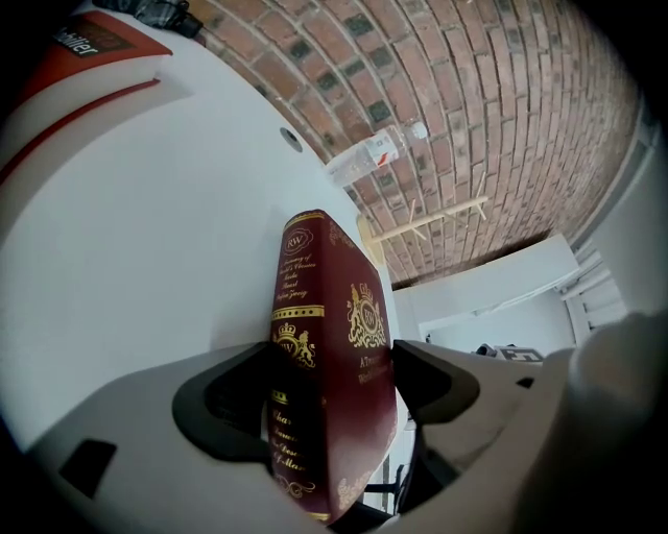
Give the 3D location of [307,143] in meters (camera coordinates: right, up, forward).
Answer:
(-0.057, 0.292, 0.312)

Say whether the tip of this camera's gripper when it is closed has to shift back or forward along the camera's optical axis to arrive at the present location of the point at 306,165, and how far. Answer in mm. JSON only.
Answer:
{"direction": "forward", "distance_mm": 144}

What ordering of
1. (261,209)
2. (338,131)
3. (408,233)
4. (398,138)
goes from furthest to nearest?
(408,233) → (338,131) → (398,138) → (261,209)

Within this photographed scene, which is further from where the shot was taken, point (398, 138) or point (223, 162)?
point (398, 138)

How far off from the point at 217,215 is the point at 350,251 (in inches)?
4.57

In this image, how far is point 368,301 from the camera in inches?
6.00

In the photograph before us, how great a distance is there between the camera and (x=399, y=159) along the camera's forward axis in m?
0.347

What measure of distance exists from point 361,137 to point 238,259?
384mm

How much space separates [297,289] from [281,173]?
0.162m

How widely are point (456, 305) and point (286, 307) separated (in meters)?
1.000

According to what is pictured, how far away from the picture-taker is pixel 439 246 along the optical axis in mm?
693

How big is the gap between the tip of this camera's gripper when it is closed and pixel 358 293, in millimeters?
46

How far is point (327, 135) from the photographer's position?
0.299m

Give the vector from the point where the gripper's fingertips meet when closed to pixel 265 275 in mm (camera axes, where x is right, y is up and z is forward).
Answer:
(-62, 47, 13)

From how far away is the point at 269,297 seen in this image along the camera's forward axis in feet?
0.390

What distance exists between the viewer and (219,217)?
0.332ft

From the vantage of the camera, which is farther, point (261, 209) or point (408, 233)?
point (408, 233)

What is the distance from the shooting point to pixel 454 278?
80.9 cm

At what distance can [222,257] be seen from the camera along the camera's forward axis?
0.097m

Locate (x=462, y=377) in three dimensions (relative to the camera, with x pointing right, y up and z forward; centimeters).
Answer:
(5.7, -4.8, 4.9)

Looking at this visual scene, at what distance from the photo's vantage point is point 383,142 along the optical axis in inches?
9.63

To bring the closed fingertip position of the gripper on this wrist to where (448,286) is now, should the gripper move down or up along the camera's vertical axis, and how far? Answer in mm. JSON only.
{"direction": "down", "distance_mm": 57}

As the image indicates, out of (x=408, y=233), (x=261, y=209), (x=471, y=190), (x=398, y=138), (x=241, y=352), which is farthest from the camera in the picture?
(x=408, y=233)

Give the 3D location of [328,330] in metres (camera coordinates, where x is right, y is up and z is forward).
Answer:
(-0.002, -0.041, 0.100)

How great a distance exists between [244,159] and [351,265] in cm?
15.8

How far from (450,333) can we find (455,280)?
1270 mm

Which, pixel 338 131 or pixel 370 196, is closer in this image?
pixel 338 131
